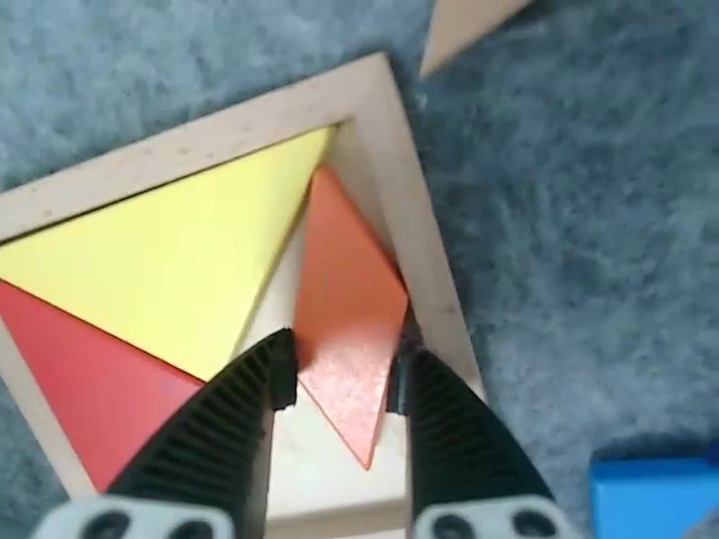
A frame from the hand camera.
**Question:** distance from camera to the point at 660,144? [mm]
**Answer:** around 99 mm

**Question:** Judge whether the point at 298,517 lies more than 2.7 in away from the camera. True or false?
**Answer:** true

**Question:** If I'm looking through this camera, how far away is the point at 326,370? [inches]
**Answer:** around 5.0 in

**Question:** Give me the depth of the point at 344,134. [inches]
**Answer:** around 4.3 in

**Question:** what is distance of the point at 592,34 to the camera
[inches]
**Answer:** around 3.7 in

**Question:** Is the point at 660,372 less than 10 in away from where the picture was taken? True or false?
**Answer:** true

